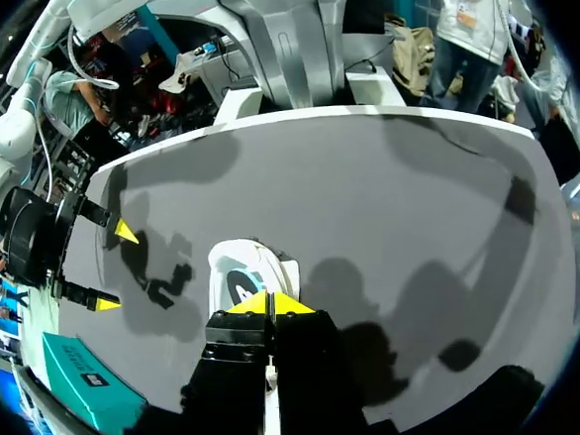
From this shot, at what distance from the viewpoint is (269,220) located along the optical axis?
0.318m

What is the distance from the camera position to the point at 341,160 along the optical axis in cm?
33.6

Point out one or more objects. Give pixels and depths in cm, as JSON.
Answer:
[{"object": "shoe", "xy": [251, 271], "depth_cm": 19.5}]

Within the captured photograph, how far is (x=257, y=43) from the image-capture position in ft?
1.579

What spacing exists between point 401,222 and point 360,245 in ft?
0.232

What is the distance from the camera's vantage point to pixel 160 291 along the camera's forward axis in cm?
30.6

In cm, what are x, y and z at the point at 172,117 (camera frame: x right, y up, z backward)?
(-128.3, 110.7, -186.1)

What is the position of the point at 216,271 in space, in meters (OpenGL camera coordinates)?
(-0.074, -0.054, -0.199)

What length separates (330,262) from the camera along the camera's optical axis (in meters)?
0.273

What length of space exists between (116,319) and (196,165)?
15.69 inches

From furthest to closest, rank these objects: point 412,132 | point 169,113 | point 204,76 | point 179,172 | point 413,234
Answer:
point 169,113 > point 204,76 > point 179,172 > point 412,132 > point 413,234

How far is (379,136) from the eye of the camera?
34.1cm

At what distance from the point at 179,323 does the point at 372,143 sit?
1.482 feet

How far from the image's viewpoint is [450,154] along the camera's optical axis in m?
0.295

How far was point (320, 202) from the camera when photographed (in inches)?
12.30

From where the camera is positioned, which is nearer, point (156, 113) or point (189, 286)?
point (189, 286)

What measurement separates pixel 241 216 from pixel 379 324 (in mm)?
261

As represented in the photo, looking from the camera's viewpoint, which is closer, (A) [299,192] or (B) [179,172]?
(A) [299,192]
